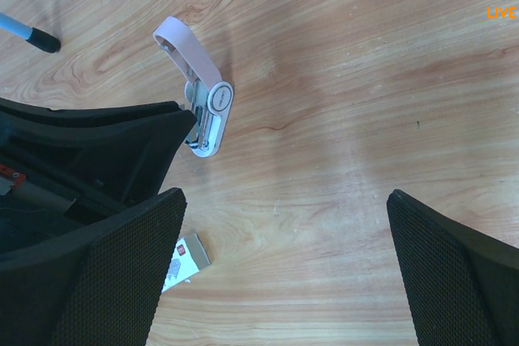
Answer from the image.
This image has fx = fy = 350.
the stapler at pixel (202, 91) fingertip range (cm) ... 14.5
